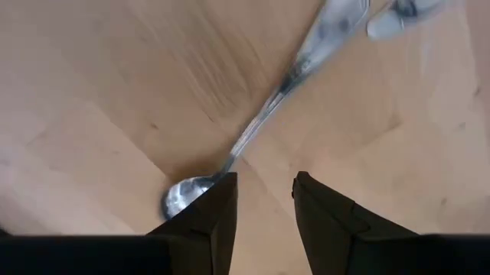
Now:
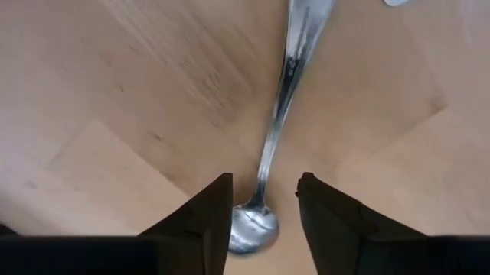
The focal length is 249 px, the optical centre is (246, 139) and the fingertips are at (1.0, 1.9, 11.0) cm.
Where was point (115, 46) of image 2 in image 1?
[125, 35]
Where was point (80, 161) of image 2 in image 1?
[65, 142]
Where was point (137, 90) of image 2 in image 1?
[140, 79]
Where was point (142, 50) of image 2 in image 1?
[152, 41]
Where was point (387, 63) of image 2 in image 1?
[362, 83]
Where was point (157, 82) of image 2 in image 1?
[162, 73]
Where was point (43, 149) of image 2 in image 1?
[27, 126]
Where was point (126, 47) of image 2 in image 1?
[137, 37]
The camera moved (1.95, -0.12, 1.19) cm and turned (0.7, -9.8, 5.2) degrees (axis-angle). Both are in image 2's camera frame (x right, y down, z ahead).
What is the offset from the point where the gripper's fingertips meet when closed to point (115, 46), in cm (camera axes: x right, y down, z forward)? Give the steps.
Same point in image 1: (125, 35)
Lens distortion: small
Without the rotation = (125, 35) rotated by (-0.7, 9.8, -5.2) degrees = (166, 54)
Disparity in x = 166 - 115 = 51 px
Pixels from centre = 166 - 246 = -80 px
Depth = (focal length · move right - pixels from centre · move ahead) / disparity = (249 · 1.95 - (-80) · 1.19) / 51 = (485.55 - (-95.2)) / 51 = 580.75 / 51 = 11.4 cm
Right of the camera = (x - centre x) · depth / focal length = (115 - 246) · 11.4 / 249 = -6.0 cm
Down from the camera = (y - centre y) · depth / focal length = (46 - 139) · 11.4 / 249 = -4.3 cm
Offset = (right, down, depth) - fingertips = (-6.0, -4.3, 11.4) - (1.0, 1.9, 11.0) = (-7.0, -6.2, 0.4) cm
Would closing now pinch that exact spot? no
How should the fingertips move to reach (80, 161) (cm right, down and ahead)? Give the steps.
Same point in image 1: (65, 142)
Lens distortion: small
Without the rotation = (65, 142) rotated by (-0.7, 9.8, -5.2) degrees = (124, 158)
Disparity in x = 124 - 80 = 44 px
Pixels from centre = 124 - 246 = -122 px
Depth = (focal length · move right - pixels from centre · move ahead) / disparity = (249 · 1.95 - (-122) · 1.19) / 44 = (485.55 - (-145.18)) / 44 = 630.73 / 44 = 14.3 cm
Right of the camera ≈ -9.7 cm
Down from the camera ≈ 1.3 cm
Offset = (right, down, depth) - fingertips = (-9.7, 1.3, 14.3) - (1.0, 1.9, 11.0) = (-10.7, -0.6, 3.3) cm
Would closing now pinch that exact spot? no
